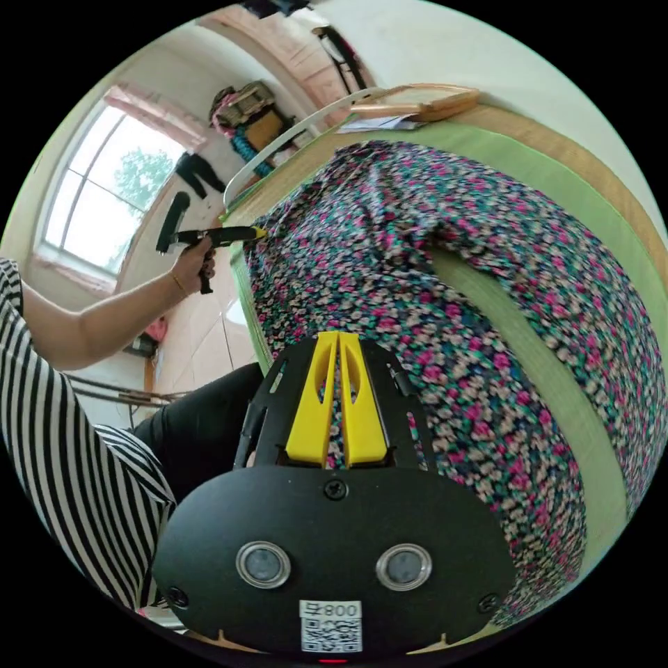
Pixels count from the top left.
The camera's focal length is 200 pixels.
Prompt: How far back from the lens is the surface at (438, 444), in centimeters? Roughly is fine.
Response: 16

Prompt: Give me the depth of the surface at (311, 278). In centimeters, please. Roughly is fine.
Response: 31

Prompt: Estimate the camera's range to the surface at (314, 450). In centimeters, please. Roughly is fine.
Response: 6

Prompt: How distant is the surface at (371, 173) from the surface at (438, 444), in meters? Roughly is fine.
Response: 0.48

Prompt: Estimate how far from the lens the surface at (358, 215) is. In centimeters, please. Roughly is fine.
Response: 29

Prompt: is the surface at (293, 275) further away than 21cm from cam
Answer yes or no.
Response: yes

